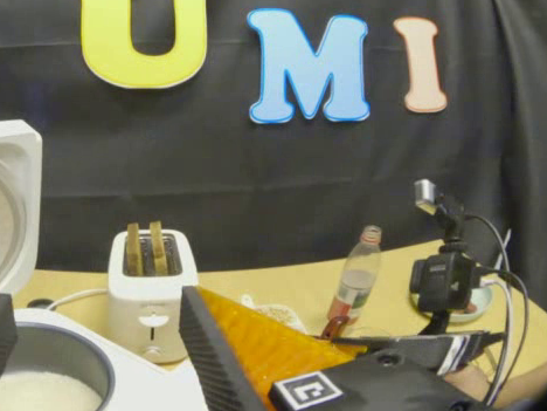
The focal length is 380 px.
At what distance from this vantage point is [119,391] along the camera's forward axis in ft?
1.057

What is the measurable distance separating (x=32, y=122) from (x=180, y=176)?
39.7 cm

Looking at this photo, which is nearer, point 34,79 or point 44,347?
point 44,347

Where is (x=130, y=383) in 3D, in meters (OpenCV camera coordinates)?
(-0.121, 0.220, 0.339)

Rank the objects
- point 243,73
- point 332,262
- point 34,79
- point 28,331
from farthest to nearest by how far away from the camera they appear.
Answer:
point 332,262 → point 243,73 → point 34,79 → point 28,331

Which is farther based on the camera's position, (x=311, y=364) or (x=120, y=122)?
(x=120, y=122)

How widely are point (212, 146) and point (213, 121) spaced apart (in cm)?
7.2

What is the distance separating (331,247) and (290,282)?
0.980ft

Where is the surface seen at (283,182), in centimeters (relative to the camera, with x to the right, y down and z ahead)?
(2.7, -6.8, 100.7)

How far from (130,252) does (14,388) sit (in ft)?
1.030

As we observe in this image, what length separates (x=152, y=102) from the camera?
0.808 meters

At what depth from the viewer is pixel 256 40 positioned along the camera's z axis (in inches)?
33.71

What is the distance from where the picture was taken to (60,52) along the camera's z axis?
67.3cm

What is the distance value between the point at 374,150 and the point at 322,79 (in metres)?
0.287

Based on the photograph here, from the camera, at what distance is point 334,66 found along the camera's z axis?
0.952m

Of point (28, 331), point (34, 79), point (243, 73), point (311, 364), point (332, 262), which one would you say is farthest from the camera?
point (332, 262)

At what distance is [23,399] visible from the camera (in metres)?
0.361

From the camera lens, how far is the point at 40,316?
406 mm

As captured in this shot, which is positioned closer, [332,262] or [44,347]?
[44,347]

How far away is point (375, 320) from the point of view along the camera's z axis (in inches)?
29.83

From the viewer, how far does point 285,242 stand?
3.552 feet

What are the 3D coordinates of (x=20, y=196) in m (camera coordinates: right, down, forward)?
(-0.274, -0.003, 0.341)

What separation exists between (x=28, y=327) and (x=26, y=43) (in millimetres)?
721
